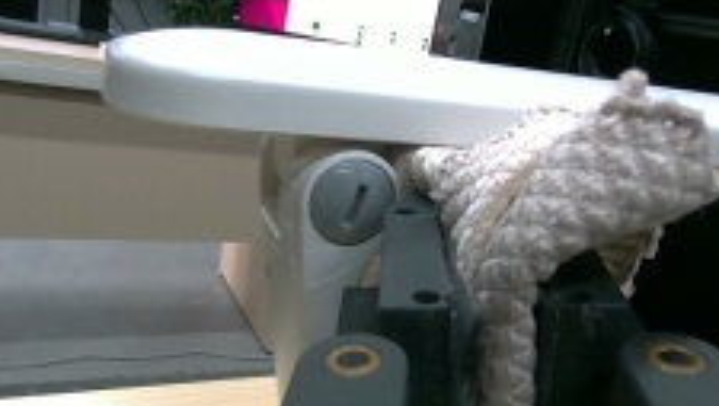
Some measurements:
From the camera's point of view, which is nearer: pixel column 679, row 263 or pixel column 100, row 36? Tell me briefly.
The closer one is pixel column 679, row 263.
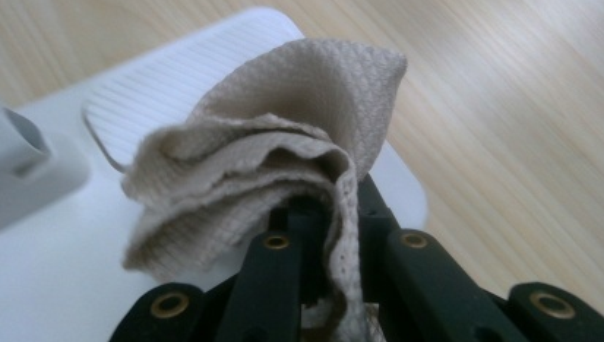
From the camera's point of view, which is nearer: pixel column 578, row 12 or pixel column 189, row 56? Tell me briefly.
The closer one is pixel column 189, row 56.
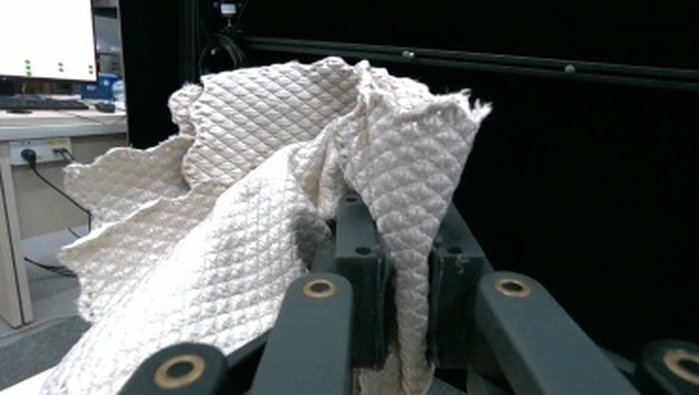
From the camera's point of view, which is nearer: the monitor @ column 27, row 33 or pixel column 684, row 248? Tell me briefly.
The closer one is pixel column 684, row 248.
